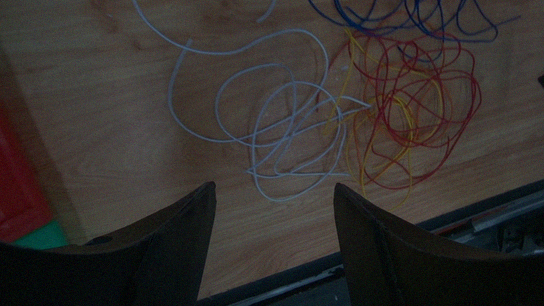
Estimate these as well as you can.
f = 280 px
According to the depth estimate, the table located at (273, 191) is 11.3 in from the camera.
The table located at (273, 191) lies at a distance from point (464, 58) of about 10.4 in.
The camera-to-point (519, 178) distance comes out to 15.6 in.
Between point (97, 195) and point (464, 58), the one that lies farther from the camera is point (464, 58).
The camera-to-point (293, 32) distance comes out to 9.8 in.
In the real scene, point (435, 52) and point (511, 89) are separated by 5.3 in, point to point.
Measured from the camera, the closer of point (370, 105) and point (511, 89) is point (370, 105).
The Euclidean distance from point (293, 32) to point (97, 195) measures 8.9 in.
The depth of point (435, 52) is 11.7 in.
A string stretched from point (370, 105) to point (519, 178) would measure 11.4 in.
